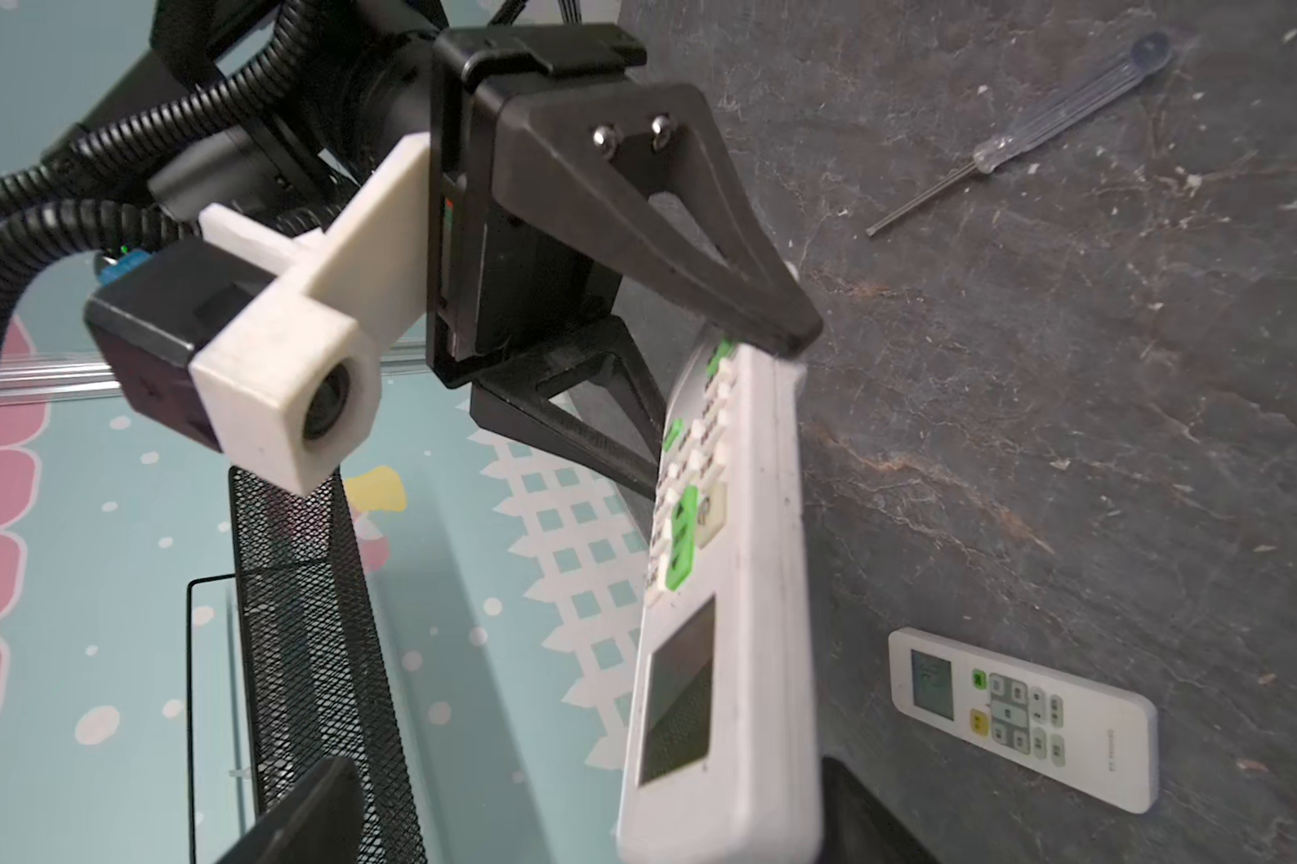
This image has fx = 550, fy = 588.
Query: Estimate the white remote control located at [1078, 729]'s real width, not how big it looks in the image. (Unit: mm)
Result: About 58 mm
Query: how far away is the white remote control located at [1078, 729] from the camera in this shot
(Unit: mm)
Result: About 286 mm
